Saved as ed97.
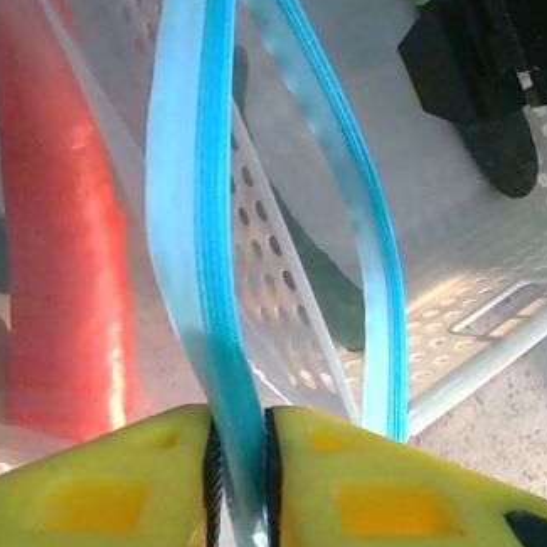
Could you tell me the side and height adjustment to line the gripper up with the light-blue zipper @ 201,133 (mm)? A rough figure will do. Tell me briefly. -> It needs 6 millimetres to the left and 39 millimetres up.
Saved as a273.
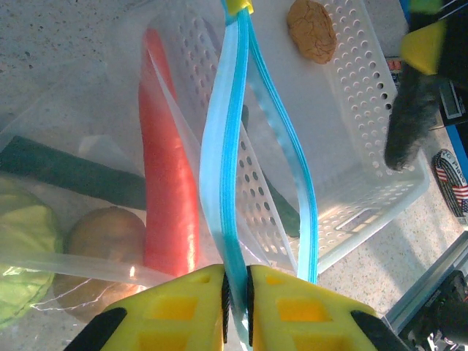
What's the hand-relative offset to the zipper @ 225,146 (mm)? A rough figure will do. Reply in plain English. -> To get to the zipper @ 225,146: 4 millimetres to the left, 40 millimetres up and 17 millimetres forward.
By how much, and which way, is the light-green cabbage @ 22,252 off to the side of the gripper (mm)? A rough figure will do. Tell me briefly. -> 134 millimetres to the left or so.
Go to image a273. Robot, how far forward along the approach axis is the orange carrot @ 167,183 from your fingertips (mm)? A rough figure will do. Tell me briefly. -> Looks like 135 millimetres.
